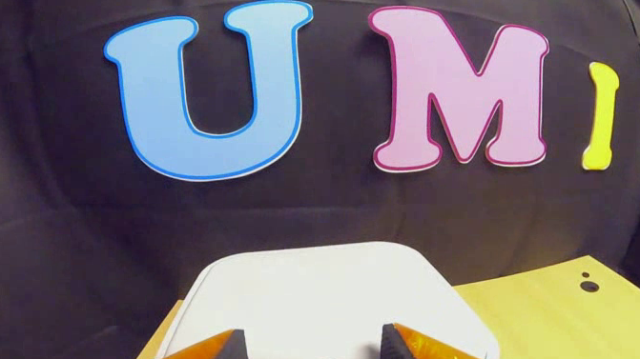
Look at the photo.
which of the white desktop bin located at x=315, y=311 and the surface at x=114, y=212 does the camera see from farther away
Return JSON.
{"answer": "surface at x=114, y=212"}
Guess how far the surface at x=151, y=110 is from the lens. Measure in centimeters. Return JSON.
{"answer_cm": 40.9}
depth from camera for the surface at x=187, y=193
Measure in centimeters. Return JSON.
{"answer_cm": 47.8}
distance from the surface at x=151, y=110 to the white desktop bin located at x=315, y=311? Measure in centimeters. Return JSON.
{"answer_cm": 40.4}
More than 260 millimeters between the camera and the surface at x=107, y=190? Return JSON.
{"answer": true}
